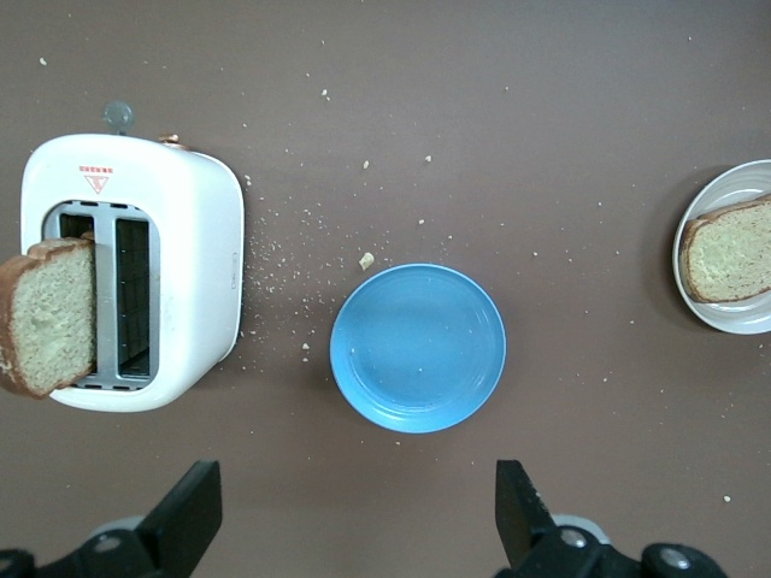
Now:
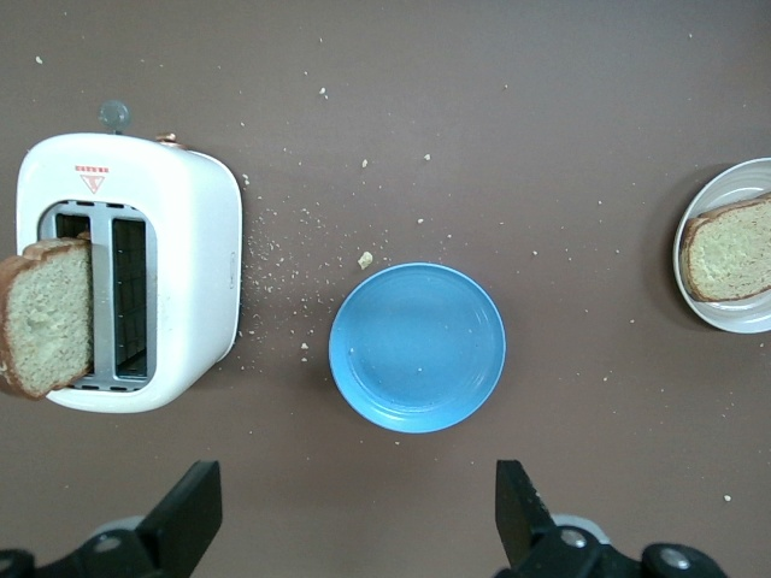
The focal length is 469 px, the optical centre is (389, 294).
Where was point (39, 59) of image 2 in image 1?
[43, 61]
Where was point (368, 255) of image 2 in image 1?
[369, 256]
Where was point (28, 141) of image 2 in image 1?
[32, 142]
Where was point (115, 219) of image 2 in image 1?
[118, 219]
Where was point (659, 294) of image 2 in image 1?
[659, 295]
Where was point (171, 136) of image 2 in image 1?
[174, 137]
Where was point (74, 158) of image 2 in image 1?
[78, 158]
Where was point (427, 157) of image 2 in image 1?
[428, 158]
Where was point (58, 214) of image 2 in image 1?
[62, 214]
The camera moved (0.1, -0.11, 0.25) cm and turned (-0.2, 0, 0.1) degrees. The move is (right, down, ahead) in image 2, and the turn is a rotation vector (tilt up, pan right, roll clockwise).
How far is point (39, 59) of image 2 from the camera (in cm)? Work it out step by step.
Same point in image 1: (43, 61)
Lens distortion: small
With the camera's turn undone = (43, 61) rotated by (0.2, 0, -0.1) degrees = (42, 60)
Parallax in x = 42 − 39 = 3 px, too small to triangulate
Depth by eye ≈ 47.1 cm
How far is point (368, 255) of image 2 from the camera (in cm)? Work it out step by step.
Same point in image 1: (369, 256)
Lens distortion: small
With the camera's turn undone = (369, 256) rotated by (0.2, 0, -0.1) degrees = (369, 254)
Parallax in x = 369 − 368 = 1 px, too small to triangulate
Depth by eye ≈ 52.4 cm
